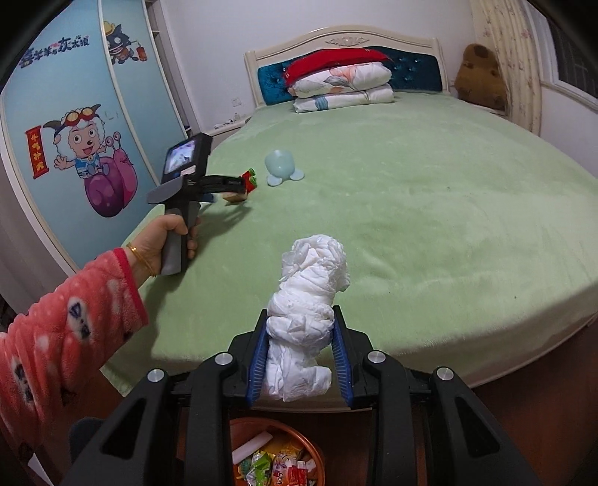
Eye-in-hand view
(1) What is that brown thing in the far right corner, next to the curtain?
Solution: A brown plush toy
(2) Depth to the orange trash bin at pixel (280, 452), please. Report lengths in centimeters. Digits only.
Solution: 38.3
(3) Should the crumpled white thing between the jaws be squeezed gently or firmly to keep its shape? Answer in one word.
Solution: Gently
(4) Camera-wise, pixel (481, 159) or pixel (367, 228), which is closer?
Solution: pixel (367, 228)
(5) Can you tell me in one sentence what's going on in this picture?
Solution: In a bedroom with cartoon-decorated wardrobe doors, a gripper holds a crumpled white bundle above a container of colourful items, while a hand in a pink fuzzy sleeve holds another gripper device over a bed with a light green cover.
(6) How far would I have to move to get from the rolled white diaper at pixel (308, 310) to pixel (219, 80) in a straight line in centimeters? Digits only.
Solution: 233.2
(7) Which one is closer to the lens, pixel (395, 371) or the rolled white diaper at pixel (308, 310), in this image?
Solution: pixel (395, 371)
